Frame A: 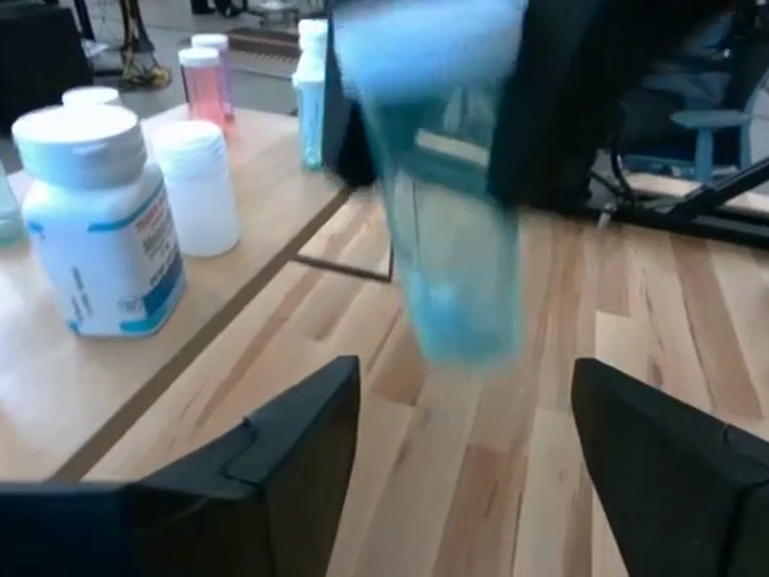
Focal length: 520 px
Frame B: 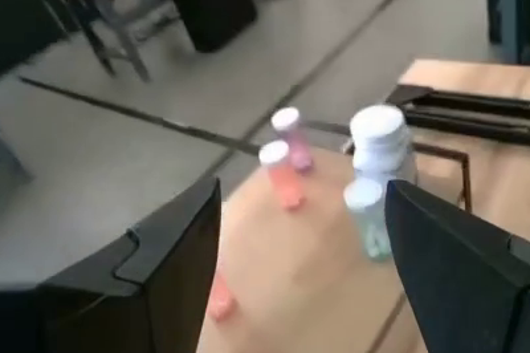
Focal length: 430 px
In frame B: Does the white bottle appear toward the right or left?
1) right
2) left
1
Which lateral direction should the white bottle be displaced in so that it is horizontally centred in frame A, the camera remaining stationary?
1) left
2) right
2
